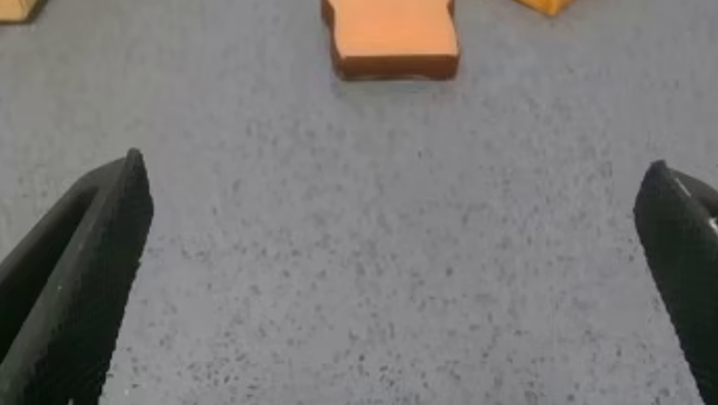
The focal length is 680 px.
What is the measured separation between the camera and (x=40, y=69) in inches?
17.85

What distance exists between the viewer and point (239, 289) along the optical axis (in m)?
0.322

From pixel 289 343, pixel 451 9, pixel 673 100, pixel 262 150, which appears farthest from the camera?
pixel 451 9

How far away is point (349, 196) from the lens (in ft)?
1.211

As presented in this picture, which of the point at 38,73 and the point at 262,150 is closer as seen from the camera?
the point at 262,150

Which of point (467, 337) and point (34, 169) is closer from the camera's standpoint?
point (467, 337)

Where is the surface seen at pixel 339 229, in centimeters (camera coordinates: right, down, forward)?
(-1.1, 1.4, 35.2)

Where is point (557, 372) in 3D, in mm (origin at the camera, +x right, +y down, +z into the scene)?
(86, 74, 293)

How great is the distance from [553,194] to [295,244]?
14.4 cm

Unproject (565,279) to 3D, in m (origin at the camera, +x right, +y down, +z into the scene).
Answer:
(0.100, 0.038, 0.331)

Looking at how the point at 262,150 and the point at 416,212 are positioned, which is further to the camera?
the point at 262,150

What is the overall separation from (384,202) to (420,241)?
33 millimetres

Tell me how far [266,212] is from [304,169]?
0.040m

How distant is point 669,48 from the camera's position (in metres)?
0.484

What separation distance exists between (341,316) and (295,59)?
0.716ft

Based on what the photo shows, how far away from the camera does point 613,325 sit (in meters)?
0.312

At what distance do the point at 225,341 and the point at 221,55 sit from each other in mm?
238

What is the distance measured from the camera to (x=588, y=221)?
14.15 inches

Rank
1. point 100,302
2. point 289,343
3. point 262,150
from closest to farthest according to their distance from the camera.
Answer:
point 100,302 → point 289,343 → point 262,150

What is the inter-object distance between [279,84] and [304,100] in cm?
2.5

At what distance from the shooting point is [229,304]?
316mm

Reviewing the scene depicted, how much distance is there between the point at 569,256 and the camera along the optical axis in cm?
34.1

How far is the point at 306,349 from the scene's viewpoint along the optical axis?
29.9 cm
